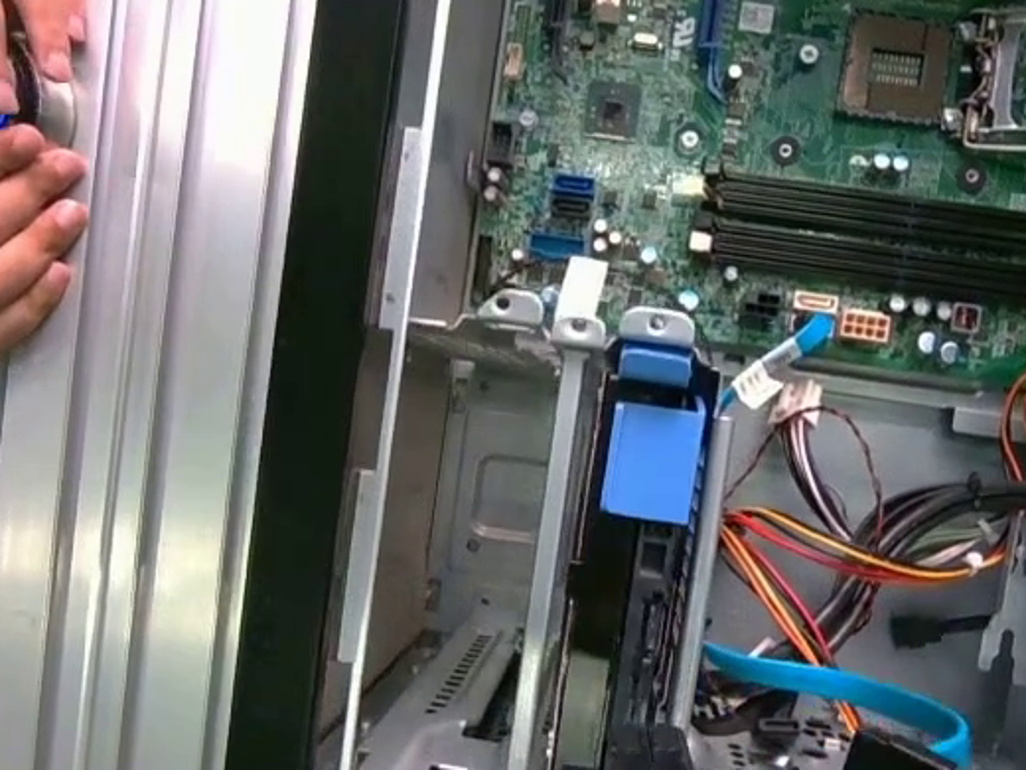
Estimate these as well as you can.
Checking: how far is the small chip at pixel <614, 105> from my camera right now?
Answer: The camera is 0.314 m from the small chip at pixel <614, 105>.
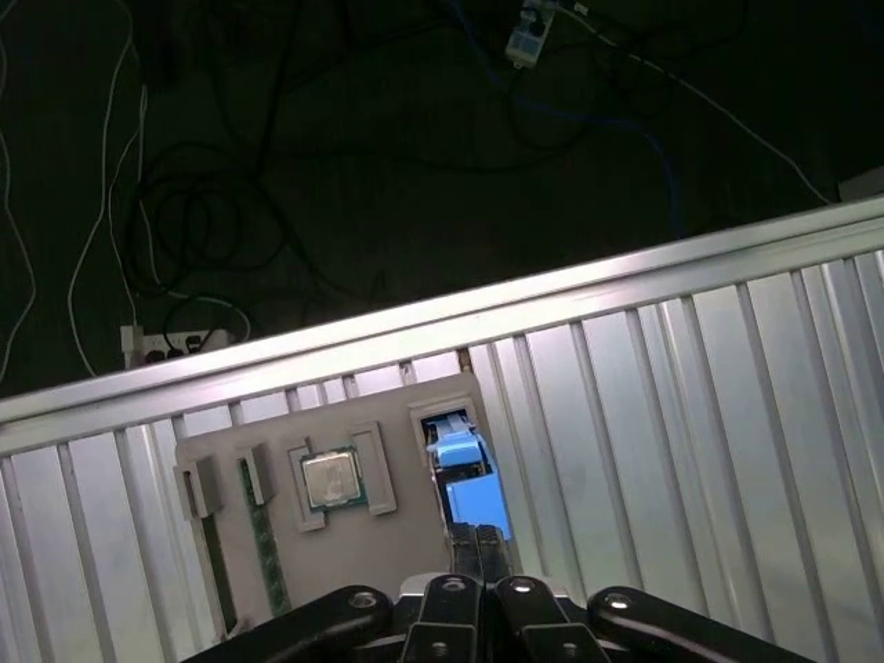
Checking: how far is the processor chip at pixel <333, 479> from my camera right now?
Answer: The camera is 0.349 m from the processor chip at pixel <333, 479>.
